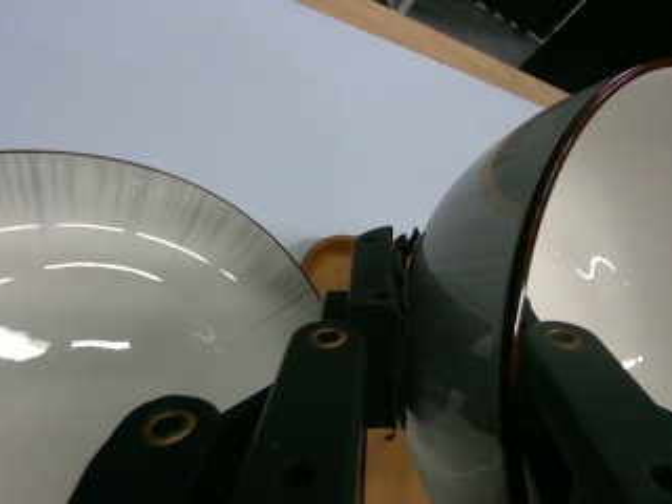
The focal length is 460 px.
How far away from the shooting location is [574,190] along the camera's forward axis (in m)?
0.160

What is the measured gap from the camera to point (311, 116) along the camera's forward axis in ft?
0.985

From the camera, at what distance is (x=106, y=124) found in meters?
0.221

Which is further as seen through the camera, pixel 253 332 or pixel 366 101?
pixel 366 101

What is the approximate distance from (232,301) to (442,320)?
0.426 feet

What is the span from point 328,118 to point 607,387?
0.274 m

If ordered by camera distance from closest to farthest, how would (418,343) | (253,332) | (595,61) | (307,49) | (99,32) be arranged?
(418,343)
(253,332)
(99,32)
(307,49)
(595,61)

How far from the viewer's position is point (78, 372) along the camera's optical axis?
16.6 cm

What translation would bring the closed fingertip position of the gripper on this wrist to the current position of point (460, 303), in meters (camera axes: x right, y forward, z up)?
(0.002, -0.031, -0.003)

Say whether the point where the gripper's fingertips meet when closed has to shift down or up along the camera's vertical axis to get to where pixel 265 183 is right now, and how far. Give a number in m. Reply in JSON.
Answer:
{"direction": "up", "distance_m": 0.044}

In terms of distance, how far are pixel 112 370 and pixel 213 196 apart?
7.7 cm

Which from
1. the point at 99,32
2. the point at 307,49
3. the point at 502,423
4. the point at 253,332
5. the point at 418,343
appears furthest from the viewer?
the point at 307,49

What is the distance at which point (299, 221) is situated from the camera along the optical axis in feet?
0.825

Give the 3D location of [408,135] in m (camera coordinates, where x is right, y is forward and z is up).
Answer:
(0.056, 0.347, 0.090)

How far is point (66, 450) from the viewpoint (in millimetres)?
154

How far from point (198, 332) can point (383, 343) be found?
123 millimetres

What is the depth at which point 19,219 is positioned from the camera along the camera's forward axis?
171 mm

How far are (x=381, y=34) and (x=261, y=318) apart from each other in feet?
1.136

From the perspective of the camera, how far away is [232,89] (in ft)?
0.903

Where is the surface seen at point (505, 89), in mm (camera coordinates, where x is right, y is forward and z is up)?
(203, 529, 196)

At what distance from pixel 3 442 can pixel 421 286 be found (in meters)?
0.142

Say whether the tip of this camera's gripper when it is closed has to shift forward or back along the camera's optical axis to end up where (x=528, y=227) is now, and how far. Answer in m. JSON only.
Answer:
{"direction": "back", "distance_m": 0.038}

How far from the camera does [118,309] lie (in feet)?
0.592

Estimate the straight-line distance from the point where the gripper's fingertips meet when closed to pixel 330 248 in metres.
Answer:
0.134

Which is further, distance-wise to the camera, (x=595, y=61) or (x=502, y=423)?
(x=595, y=61)

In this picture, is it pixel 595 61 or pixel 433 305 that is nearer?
pixel 433 305

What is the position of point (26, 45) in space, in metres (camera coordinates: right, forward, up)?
(-0.143, 0.221, 0.096)
